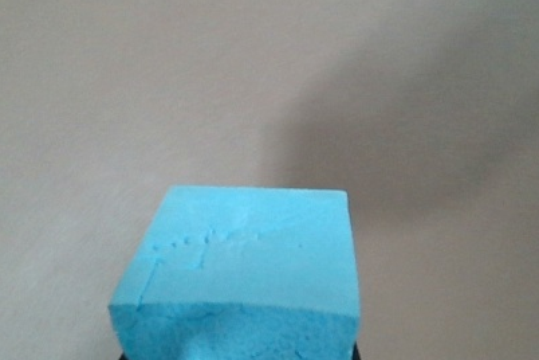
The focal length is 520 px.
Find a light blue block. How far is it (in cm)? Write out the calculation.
Pixel: (236, 304)
Edges: (116, 330), (356, 337)
Span in pixels = sqrt((356 - 116)^2 + (337 - 330)^2) = 240 px
True span ≈ 5.6 cm
Depth = focal length * true span / span in pixels = 520 * 5.6 / 240 = 12.1 cm
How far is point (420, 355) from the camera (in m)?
0.26
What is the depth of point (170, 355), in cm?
12.4
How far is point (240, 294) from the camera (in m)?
0.12
